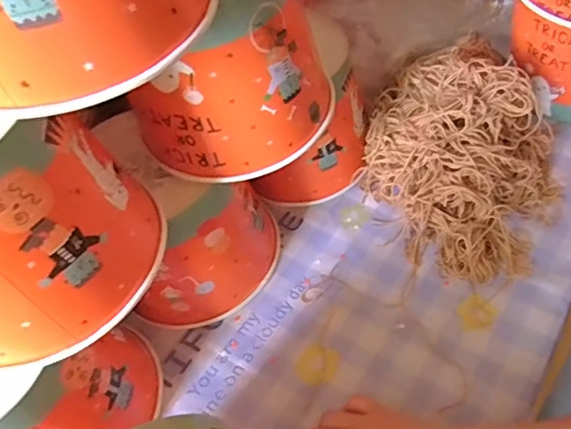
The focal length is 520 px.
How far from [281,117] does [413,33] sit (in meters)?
0.296

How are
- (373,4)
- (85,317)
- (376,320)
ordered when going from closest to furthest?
(85,317), (376,320), (373,4)

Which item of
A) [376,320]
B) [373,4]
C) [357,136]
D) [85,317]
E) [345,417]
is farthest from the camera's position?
[373,4]

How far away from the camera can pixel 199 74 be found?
0.350m

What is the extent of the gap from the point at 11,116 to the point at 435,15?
48.1cm

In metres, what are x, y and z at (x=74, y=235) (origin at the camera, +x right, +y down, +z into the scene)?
(-0.115, 0.012, 0.321)

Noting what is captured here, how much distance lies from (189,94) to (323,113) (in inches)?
4.47

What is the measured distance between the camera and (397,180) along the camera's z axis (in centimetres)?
52.1

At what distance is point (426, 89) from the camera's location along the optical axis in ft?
1.715

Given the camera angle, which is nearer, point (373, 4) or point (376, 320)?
point (376, 320)

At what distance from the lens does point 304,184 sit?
1.788 feet

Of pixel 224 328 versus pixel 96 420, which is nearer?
pixel 96 420

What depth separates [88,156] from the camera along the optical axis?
0.331m

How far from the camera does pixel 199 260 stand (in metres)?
0.448

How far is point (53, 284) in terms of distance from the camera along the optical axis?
1.059 ft

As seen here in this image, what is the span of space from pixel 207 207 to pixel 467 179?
243 mm

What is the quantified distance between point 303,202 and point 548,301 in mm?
267

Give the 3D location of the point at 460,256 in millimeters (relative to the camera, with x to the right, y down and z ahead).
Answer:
(167, 40, 474)

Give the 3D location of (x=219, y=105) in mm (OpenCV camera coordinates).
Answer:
(-41, -74, 369)

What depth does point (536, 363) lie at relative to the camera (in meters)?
0.414

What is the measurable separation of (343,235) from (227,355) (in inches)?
6.36

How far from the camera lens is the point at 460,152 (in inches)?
19.03

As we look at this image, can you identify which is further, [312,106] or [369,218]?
[369,218]
